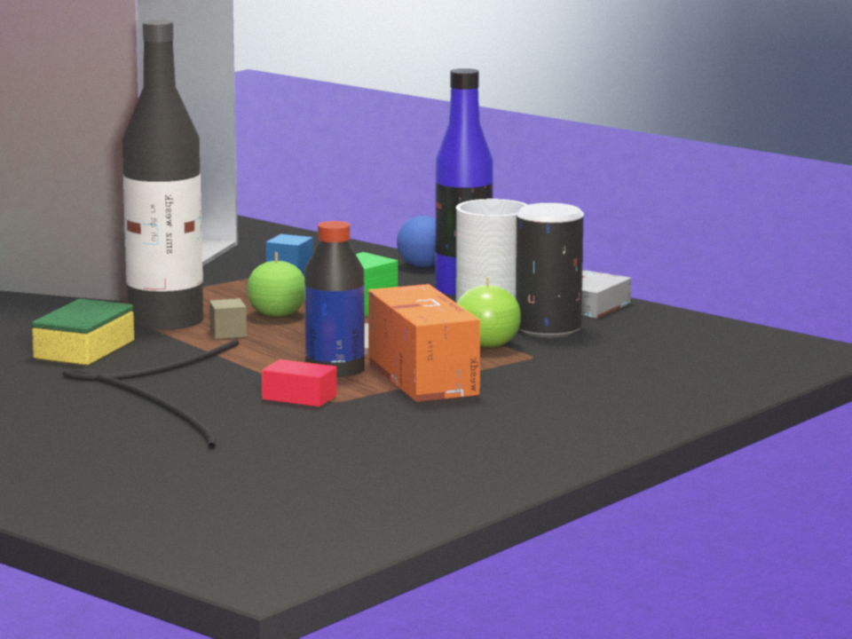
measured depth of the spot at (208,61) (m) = 2.88
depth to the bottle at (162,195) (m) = 2.56
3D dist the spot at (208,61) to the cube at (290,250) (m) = 0.25
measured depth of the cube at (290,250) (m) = 2.78
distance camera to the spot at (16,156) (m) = 2.69
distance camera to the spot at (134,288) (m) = 2.60
